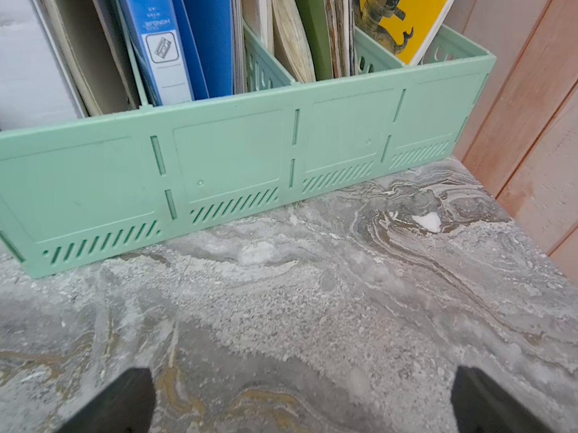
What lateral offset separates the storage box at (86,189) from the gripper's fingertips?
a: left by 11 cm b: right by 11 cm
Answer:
a
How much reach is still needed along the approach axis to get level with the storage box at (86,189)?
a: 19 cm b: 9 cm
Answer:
b
